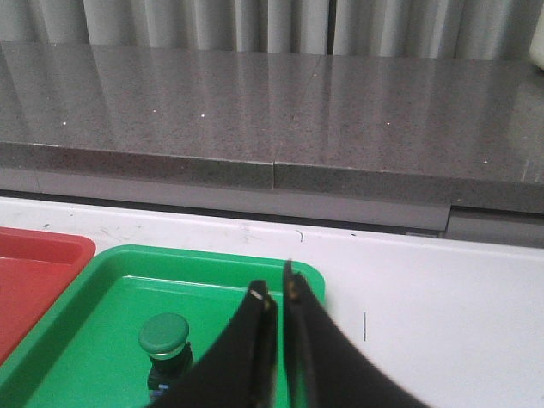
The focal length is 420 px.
Pixel x=137, y=234 — depth?
A. 22.4 inches
B. 12.8 inches
=> A. 22.4 inches
Pixel x=461, y=127 — depth?
A. 93.4 inches
B. 24.9 inches
C. 48.3 inches
=> B. 24.9 inches
Pixel x=217, y=173 — depth?
A. 43.2 inches
B. 22.0 inches
=> B. 22.0 inches
Pixel x=526, y=168 — depth?
A. 8.6 inches
B. 31.6 inches
C. 20.5 inches
D. 13.3 inches
=> C. 20.5 inches
